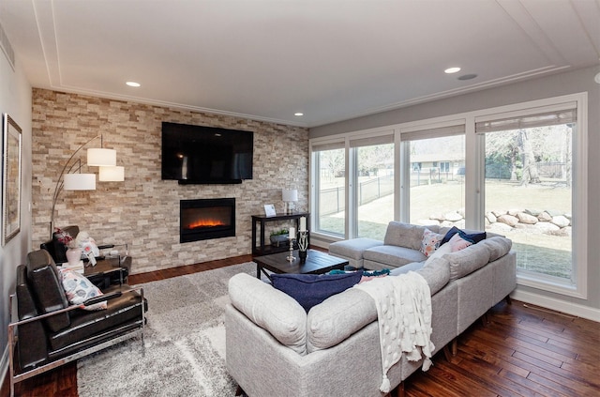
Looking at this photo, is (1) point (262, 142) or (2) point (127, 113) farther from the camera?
(1) point (262, 142)

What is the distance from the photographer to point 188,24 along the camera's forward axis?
2367mm

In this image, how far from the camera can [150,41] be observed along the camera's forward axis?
2641mm

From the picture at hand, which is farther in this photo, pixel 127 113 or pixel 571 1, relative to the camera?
pixel 127 113

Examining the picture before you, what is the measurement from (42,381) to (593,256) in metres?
5.24

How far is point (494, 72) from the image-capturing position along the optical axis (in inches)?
133

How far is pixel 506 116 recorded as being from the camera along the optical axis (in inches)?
148

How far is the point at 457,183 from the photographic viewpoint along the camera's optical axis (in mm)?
4391

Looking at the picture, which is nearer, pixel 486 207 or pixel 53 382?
pixel 53 382

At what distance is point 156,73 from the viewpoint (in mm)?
3439

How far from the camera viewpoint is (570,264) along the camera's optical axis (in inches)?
137

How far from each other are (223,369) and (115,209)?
10.8ft

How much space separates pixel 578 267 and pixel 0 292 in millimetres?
5556

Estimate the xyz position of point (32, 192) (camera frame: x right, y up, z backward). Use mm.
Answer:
(-3507, 74, -3902)

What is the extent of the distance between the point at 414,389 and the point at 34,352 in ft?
8.63

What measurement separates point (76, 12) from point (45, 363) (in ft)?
8.23

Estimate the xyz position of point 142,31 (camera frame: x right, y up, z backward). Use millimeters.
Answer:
(-1297, 1379, -2461)

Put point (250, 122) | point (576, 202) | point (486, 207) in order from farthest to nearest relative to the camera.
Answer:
point (250, 122), point (486, 207), point (576, 202)

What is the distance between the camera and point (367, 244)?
4.60m

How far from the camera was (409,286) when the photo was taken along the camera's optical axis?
1938mm

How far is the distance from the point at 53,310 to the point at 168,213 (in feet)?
9.80

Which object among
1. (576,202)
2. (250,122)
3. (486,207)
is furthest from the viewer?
(250,122)

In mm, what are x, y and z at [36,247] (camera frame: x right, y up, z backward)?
(-3534, -653, -3988)
